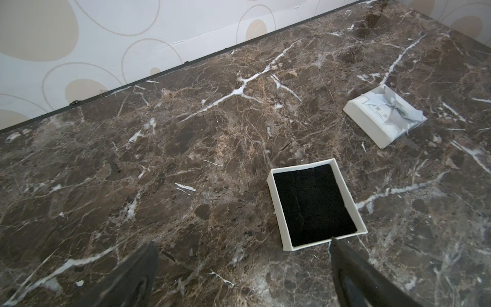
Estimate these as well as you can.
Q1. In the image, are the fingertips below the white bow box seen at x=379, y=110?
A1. Yes.

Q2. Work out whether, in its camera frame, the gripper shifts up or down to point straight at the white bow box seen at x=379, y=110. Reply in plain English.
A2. Nudge it up.

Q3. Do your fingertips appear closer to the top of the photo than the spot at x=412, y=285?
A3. Yes.

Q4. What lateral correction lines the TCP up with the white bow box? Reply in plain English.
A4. 18.6 centimeters to the right, roughly.

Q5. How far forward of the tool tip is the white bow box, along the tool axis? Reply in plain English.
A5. Roughly 17.2 centimeters ahead of the tips.

